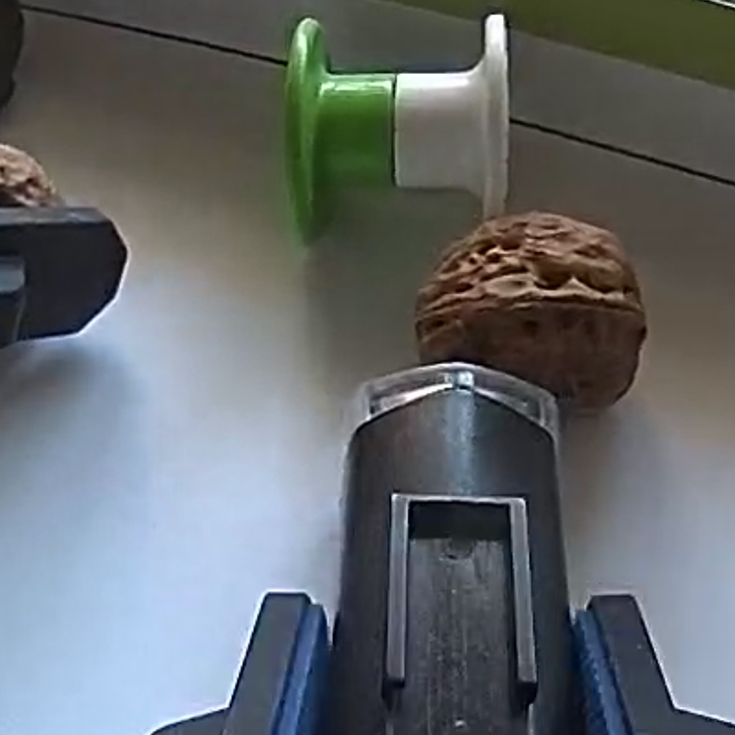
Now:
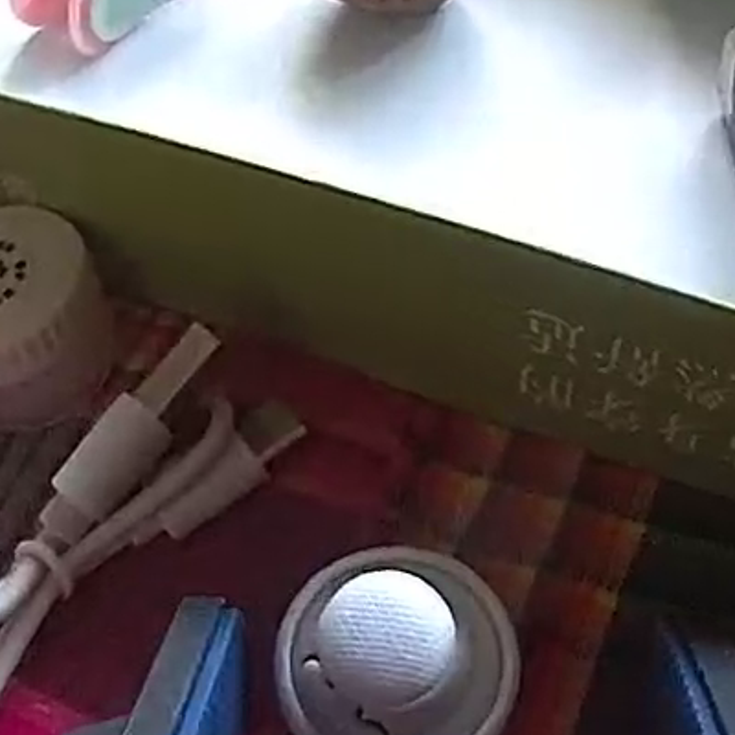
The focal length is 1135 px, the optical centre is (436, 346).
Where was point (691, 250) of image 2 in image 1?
hidden
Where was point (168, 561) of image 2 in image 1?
out of view
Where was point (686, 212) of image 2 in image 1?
hidden
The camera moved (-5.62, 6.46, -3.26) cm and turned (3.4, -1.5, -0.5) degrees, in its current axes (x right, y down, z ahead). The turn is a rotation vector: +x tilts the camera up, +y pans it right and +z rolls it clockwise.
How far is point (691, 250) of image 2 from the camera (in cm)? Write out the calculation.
Match in image 1: hidden, so can't triangulate
Depth ≈ 16.5 cm
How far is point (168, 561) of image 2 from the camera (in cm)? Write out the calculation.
Match in image 1: out of view, so can't triangulate
Depth ≈ 13.7 cm
